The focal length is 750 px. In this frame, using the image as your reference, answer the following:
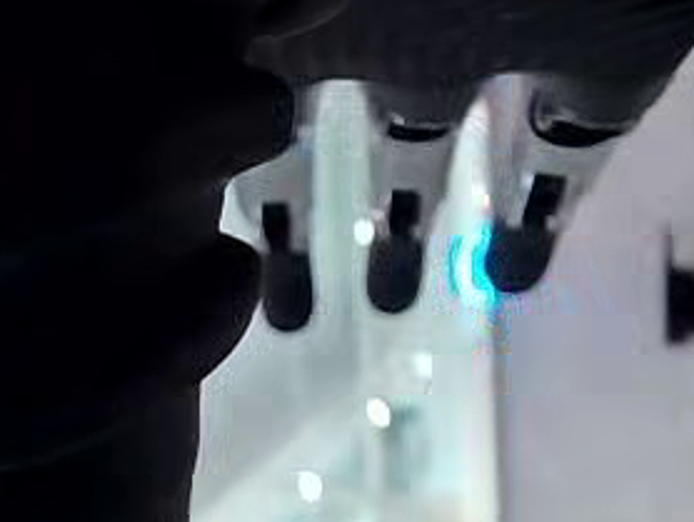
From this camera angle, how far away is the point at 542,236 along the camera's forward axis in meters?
0.147

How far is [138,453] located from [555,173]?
0.080 meters

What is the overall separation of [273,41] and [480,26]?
0.064ft

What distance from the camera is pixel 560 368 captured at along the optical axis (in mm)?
605

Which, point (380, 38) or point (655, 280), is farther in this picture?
point (655, 280)

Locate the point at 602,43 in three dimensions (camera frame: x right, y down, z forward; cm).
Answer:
(2.5, -2.1, 7.8)

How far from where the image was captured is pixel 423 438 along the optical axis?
2.176 feet

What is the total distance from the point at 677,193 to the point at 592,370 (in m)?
0.145

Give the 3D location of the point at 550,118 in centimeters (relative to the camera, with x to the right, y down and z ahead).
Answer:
(2.5, -1.7, 9.8)

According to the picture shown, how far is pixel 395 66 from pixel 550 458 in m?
0.598

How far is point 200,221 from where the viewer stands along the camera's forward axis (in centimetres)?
6.1

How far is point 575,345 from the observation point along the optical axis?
23.52 inches

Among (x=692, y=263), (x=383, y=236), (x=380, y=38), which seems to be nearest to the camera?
(x=380, y=38)

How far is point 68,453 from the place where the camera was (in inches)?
2.30

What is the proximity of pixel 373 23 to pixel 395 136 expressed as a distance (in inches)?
2.03

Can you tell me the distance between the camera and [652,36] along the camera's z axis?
3.06 inches

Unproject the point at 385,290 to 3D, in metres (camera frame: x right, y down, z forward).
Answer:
(0.009, 0.007, 0.180)

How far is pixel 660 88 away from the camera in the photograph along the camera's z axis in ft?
0.296

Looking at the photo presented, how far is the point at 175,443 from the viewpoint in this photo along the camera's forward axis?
0.068m

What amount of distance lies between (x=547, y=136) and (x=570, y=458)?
22.25 inches

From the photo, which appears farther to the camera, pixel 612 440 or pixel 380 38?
pixel 612 440

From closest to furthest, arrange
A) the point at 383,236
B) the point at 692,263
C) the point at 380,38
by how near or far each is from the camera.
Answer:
the point at 380,38
the point at 383,236
the point at 692,263
